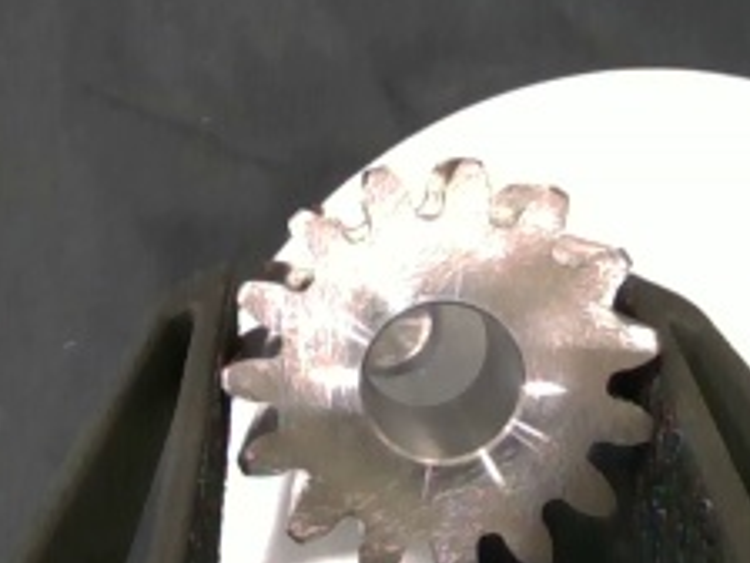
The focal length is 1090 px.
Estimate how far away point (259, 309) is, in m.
0.107
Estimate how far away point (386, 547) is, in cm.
10.8
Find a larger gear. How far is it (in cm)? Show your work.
Position in the image: (410, 440)
Edges: (431, 553), (448, 162)
Span in the image = √((448 - 431)² + (553 - 162)²) = 391 px
True span ≈ 3.9 cm
Distance = focal length · true span / span in the image = 1090 · 3.9 / 391 = 10.9 cm
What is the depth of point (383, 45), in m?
0.166
